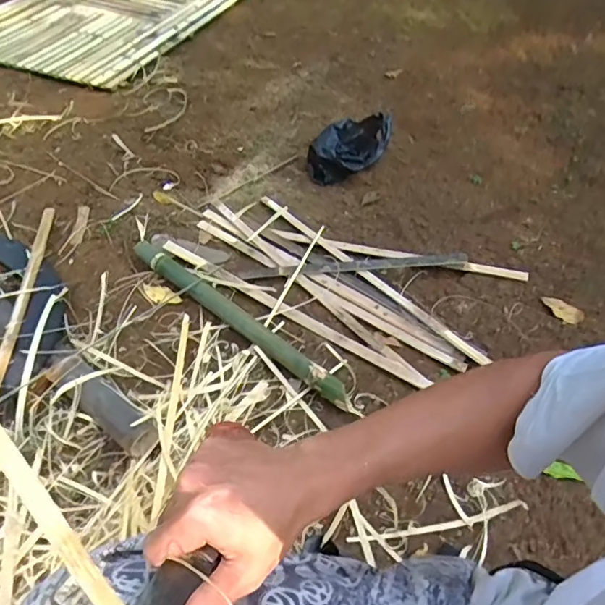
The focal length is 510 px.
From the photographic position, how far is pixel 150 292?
1.102m

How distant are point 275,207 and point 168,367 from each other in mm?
516

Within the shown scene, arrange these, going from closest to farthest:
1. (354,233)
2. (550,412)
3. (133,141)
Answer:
(550,412) < (354,233) < (133,141)

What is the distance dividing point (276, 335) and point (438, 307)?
355mm

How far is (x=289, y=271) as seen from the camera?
1.124 metres

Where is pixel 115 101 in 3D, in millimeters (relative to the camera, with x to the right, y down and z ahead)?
(-612, -656, 1665)

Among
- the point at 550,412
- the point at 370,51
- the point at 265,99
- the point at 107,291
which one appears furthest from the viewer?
the point at 370,51

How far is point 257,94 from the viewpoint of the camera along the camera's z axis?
1.729 metres

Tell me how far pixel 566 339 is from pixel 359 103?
1.054 meters

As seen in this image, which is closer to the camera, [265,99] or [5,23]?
[265,99]

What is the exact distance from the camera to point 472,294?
1.101m

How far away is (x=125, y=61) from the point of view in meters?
1.849

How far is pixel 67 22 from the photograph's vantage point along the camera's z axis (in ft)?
6.835

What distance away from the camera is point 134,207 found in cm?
130.0

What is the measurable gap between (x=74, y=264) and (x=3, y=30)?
58.87 inches

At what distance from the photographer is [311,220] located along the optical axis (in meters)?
1.273

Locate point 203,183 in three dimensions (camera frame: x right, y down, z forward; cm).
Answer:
(-26.8, -32.3, 138.2)

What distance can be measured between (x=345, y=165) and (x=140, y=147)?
61.2 cm

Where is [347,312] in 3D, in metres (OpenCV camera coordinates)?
(0.094, 0.022, 1.059)

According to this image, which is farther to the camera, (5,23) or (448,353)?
(5,23)

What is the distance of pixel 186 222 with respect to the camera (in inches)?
49.24

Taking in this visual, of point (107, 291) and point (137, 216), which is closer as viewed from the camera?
point (107, 291)

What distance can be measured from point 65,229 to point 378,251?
758mm
